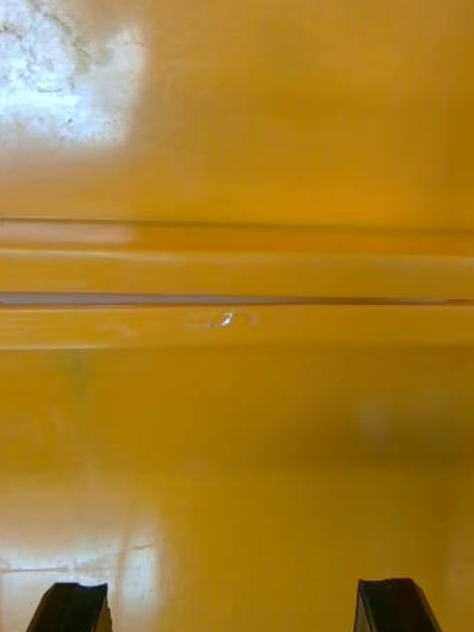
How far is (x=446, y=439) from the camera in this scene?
0.273 metres

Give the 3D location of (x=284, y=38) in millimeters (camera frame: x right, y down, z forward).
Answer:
(19, -113, 229)

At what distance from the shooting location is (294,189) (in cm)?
24.2

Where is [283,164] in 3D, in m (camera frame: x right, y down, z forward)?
(0.020, -0.065, 0.240)

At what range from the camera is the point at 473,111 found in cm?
23.9

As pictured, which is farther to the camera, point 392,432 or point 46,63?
point 392,432

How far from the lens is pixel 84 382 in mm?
257

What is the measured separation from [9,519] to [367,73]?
0.878 ft

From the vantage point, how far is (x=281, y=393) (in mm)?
263

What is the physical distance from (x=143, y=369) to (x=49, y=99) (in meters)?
0.122

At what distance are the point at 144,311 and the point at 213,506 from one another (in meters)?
0.134

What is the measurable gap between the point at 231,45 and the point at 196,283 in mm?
109

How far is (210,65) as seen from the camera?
0.229 meters

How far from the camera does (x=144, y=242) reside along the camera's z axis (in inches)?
8.87

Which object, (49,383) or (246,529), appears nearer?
(49,383)

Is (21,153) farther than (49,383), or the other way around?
(49,383)

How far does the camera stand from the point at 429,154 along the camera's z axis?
0.793ft

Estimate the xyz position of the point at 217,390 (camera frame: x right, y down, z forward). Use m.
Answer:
(-0.009, 0.036, 0.261)

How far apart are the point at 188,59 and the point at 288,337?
124mm

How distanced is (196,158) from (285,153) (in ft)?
0.126

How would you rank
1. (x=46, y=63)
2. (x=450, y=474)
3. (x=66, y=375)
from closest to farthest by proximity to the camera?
1. (x=46, y=63)
2. (x=66, y=375)
3. (x=450, y=474)

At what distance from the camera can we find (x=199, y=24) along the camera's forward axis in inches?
8.89

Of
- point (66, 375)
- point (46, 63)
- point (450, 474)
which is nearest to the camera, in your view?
point (46, 63)
